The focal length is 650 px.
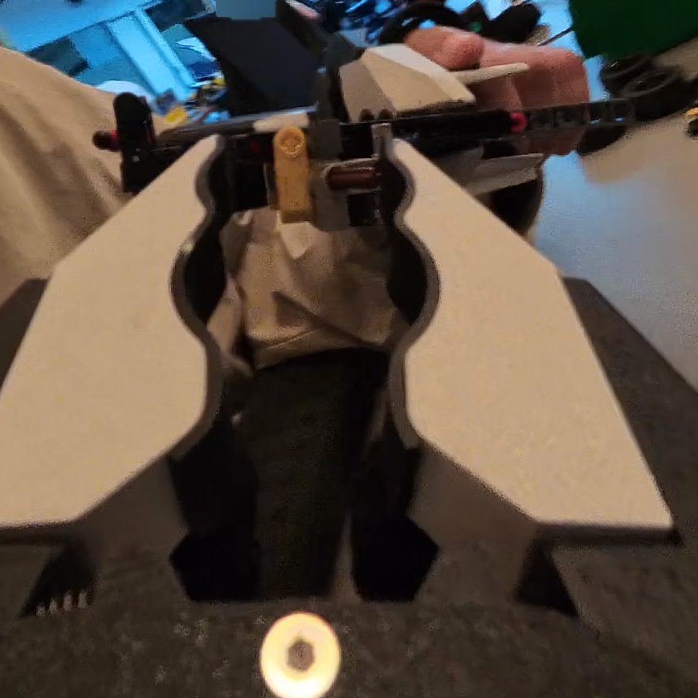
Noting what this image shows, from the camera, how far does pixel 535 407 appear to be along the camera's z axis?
3.09 inches

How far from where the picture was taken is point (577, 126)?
18.4 cm

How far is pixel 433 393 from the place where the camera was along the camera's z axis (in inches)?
3.13

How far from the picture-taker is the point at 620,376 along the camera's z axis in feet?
0.27

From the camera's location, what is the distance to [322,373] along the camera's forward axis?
41.5cm

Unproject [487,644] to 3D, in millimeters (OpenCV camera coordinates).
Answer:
(10, 22, 57)

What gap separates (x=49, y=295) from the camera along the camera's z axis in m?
0.09

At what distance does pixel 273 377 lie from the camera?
0.45 m

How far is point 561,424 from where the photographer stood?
0.08 m

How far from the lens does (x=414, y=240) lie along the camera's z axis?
3.96 inches
